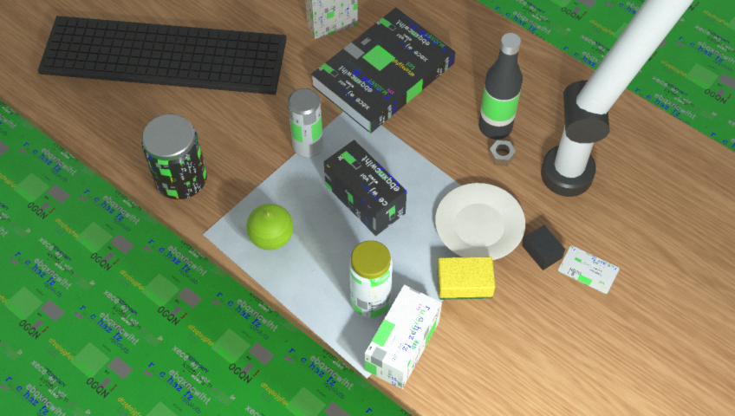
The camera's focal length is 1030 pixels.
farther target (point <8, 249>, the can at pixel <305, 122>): point <8, 249>
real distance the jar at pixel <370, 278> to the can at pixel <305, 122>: 0.32 m
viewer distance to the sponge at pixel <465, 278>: 1.61 m
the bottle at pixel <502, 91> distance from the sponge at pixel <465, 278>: 0.31 m
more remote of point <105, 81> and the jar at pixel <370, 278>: point <105, 81>
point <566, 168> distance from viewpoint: 1.69 m
